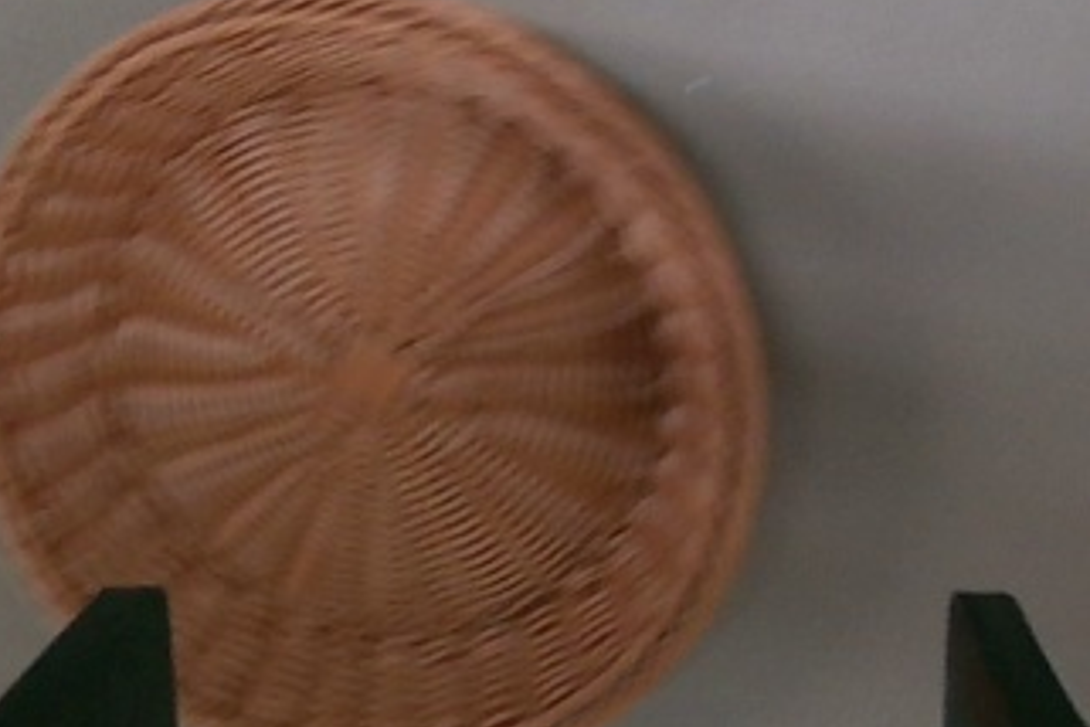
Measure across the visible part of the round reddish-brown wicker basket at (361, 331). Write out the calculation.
True size ≈ 29.2 cm
Edge pixels: (49, 98), (682, 654)
Size in pixels = √((682 - 49)² + (654 - 98)²) = 843 px
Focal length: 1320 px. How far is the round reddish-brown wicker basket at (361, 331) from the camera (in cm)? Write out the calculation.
Distance = focal length × true size / size in pixels = 1320 × 29.2 / 843 = 45.7 cm
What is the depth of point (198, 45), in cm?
44.9
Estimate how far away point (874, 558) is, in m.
0.504
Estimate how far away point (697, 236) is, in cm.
43.0
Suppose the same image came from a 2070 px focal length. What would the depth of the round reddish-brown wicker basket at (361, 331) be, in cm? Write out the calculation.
Distance = focal length × true size / size in pixels = 2070 × 29.2 / 843 = 71.7 cm
